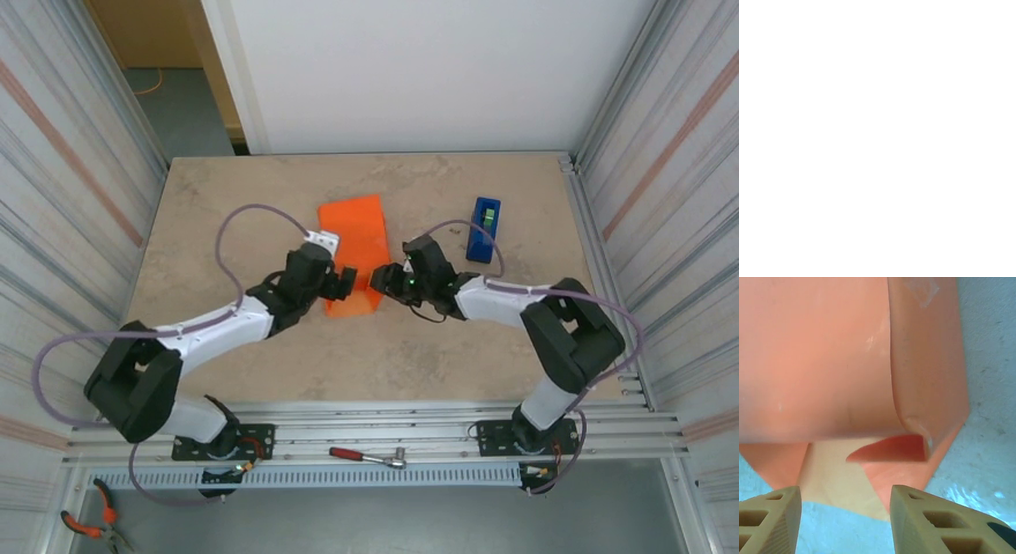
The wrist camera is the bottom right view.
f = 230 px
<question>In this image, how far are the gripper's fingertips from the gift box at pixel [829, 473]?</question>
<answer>10.5 cm away.</answer>
